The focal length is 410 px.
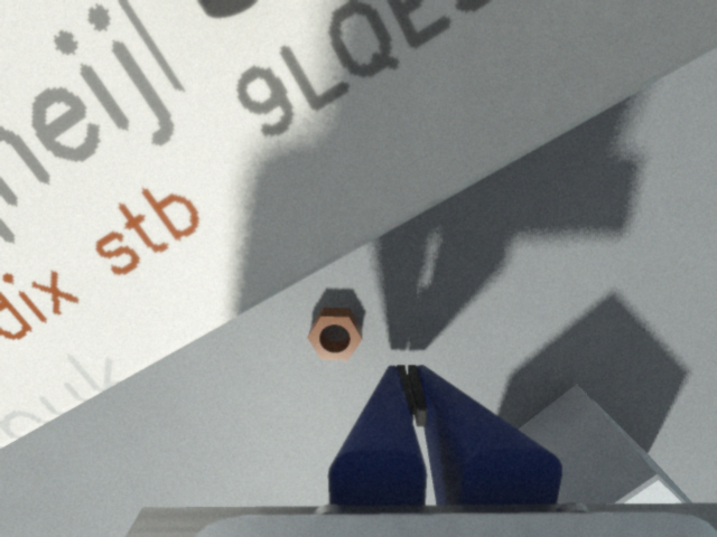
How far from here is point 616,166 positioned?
10.3 cm

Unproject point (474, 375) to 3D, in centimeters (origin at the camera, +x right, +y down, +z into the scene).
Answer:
(3.4, 3.1, 12.0)

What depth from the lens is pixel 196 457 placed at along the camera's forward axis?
13.1 cm

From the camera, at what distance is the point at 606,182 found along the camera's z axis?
0.341 feet

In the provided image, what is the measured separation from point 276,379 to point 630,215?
0.107 meters

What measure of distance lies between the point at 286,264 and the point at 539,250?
0.080 meters

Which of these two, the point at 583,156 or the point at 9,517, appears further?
the point at 9,517

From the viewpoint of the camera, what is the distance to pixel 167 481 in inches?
5.26

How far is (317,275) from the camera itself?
11.3 cm

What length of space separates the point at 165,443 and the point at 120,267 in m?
0.097

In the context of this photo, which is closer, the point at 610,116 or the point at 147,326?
the point at 147,326

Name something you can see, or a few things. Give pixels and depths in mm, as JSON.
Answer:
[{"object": "cube", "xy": [598, 455], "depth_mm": 99}, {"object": "nut", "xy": [331, 346], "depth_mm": 115}]

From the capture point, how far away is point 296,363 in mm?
120

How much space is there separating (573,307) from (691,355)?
0.039 m

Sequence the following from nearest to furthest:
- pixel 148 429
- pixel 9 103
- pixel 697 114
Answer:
pixel 9 103 → pixel 697 114 → pixel 148 429

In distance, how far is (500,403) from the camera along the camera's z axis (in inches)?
4.83

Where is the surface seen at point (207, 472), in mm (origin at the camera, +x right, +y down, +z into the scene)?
(-49, 66, 132)

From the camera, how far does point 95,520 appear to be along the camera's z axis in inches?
5.46
